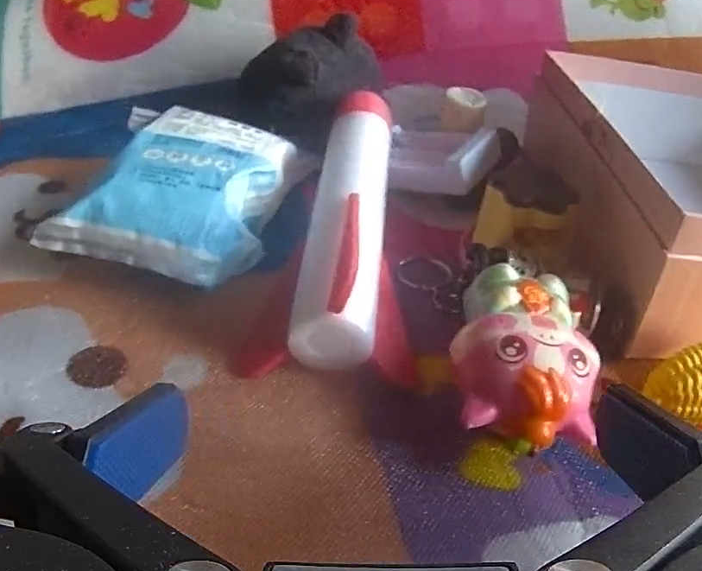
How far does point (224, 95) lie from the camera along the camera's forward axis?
399mm

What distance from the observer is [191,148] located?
0.861 ft

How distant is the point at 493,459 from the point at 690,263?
0.103m

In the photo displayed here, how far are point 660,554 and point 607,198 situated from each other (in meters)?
0.229

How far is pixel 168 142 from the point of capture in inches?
10.36

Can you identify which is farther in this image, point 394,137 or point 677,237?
point 394,137

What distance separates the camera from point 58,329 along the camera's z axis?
0.234 m

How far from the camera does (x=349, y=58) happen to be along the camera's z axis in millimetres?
340

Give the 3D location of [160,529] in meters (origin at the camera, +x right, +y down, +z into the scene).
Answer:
(-0.024, 0.031, 0.074)

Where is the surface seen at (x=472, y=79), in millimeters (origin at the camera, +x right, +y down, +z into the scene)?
(81, -136, 410)

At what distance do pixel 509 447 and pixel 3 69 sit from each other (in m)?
0.407

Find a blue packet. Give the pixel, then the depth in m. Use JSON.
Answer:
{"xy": [179, 198], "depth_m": 0.242}

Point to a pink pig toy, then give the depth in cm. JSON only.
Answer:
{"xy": [524, 367], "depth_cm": 19.1}

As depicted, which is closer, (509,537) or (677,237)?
(509,537)

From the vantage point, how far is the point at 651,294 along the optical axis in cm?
22.6

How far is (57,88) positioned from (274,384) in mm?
297

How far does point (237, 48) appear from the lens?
0.401 meters

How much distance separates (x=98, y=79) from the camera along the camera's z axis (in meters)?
0.398

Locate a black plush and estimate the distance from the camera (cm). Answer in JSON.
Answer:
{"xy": [313, 67], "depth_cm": 31.1}
